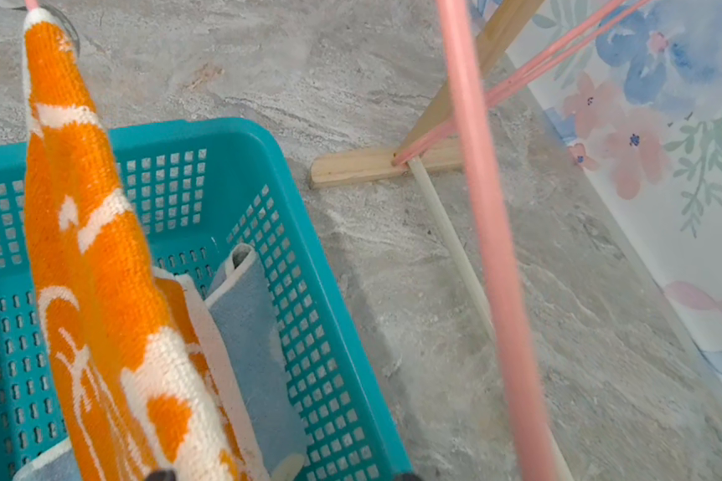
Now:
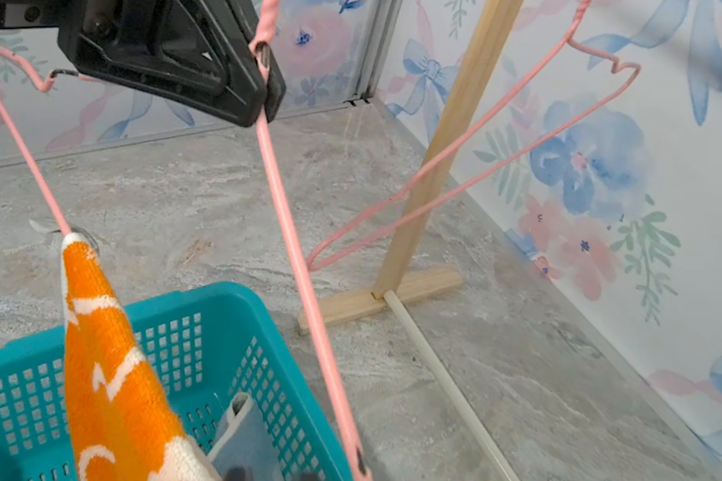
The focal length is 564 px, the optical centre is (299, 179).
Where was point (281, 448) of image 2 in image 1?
[282, 310]
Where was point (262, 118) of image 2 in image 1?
moved
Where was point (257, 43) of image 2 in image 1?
moved
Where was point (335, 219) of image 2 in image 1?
[362, 65]
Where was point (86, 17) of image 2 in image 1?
moved
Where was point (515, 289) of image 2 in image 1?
[546, 174]
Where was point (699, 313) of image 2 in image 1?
out of view
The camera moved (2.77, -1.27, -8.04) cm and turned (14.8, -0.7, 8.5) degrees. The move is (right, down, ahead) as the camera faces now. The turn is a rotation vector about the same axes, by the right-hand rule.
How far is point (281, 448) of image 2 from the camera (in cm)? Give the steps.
Match in image 1: (282, 310)
Lens distortion: small, but non-square pixels can throw off triangulation
Depth by eye ≈ 46.1 cm
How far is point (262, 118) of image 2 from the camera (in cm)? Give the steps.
Match in image 1: it moved, so can't triangulate
Depth by eye ≈ 18.0 cm
